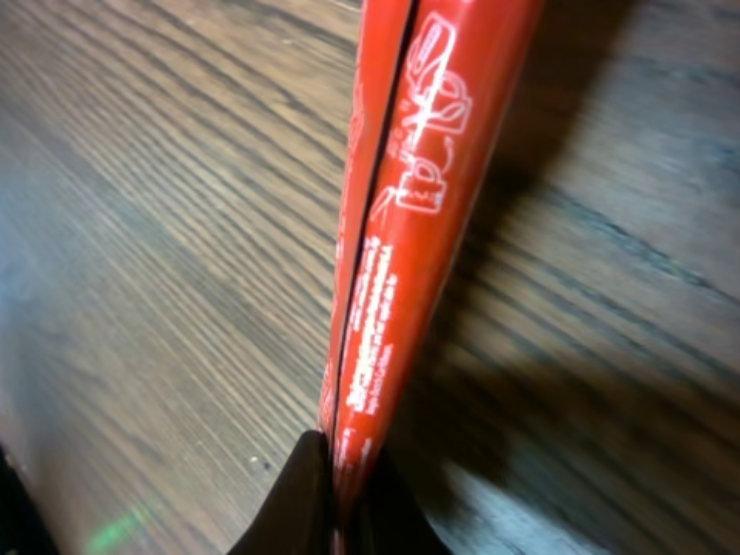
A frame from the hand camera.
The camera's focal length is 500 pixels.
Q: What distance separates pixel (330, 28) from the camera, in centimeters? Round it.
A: I'd say 9 cm.
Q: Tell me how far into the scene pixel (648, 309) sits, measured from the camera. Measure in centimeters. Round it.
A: Around 7 cm.
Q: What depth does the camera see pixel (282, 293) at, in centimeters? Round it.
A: I'd estimate 12 cm.
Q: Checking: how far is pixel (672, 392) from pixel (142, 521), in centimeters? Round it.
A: I'd say 22 cm.
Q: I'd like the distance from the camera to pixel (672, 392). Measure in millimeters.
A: About 71 mm from the camera.
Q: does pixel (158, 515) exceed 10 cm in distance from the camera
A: Yep
